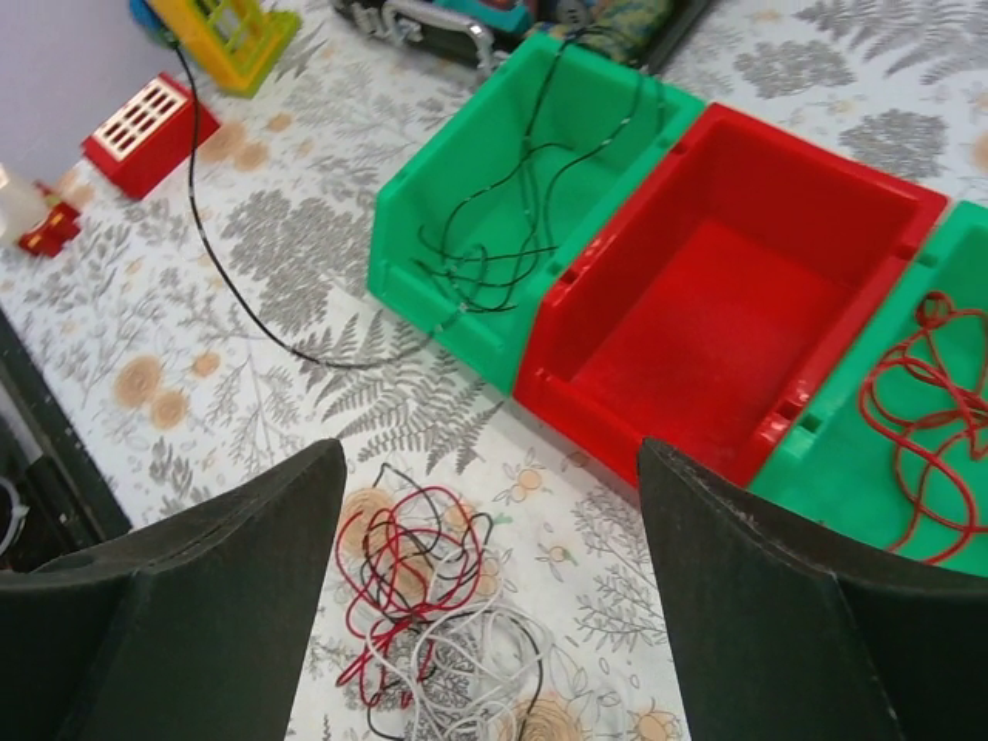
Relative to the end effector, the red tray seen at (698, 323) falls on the right.
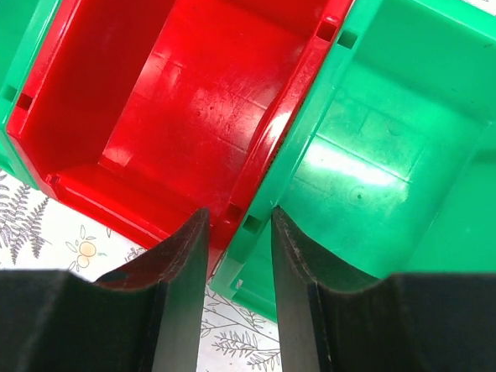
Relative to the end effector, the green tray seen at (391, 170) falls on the right.
